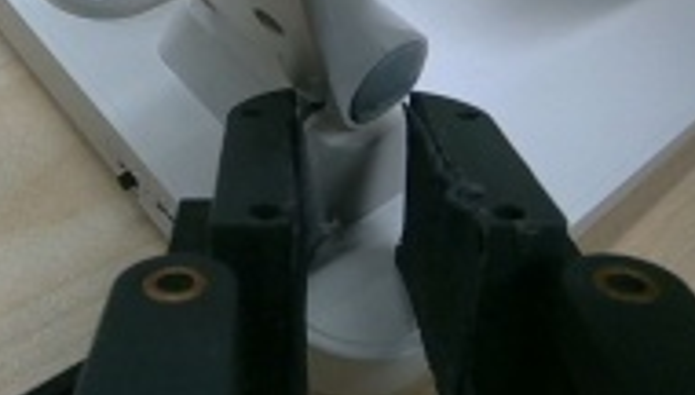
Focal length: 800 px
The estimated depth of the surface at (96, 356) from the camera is 0.060 metres.
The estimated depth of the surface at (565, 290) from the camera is 0.071 metres.
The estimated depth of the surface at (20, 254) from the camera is 0.126 metres.
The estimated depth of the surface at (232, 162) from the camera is 0.080 metres.
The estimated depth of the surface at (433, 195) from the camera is 0.085 metres.
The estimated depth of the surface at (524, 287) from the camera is 0.075 metres.
